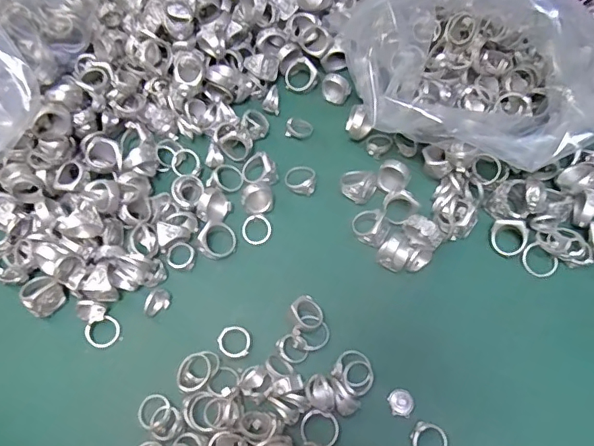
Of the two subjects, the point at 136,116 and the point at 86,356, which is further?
the point at 136,116

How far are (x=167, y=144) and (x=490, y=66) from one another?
9.89 inches

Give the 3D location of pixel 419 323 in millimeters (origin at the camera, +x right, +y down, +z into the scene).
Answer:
(85, 70, 357)

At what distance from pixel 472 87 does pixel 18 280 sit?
1.143ft

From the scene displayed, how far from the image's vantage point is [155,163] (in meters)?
0.403

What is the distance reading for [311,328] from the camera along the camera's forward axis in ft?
1.147

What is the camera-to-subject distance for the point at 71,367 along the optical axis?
35.0 cm

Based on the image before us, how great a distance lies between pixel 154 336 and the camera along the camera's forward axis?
35.7 cm

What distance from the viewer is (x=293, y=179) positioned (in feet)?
1.325

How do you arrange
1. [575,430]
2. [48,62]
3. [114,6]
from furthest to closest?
[114,6] > [48,62] > [575,430]

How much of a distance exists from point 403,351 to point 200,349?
0.453 ft

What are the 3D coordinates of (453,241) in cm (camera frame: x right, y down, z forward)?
(11.5, 1.4, 37.7)

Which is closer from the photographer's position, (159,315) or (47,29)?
(159,315)

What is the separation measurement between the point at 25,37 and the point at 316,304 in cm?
30.9

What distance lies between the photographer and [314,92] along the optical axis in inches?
17.49

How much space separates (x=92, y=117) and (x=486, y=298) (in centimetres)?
32.4

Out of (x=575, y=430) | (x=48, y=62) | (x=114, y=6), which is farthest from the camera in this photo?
(x=114, y=6)

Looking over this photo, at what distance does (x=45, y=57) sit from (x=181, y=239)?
0.176m

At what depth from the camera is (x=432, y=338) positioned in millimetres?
353

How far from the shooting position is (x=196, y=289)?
0.371 metres

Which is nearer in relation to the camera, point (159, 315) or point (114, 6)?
point (159, 315)

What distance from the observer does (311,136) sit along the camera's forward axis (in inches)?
16.73

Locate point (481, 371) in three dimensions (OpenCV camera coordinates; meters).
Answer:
(0.123, 0.099, 0.342)
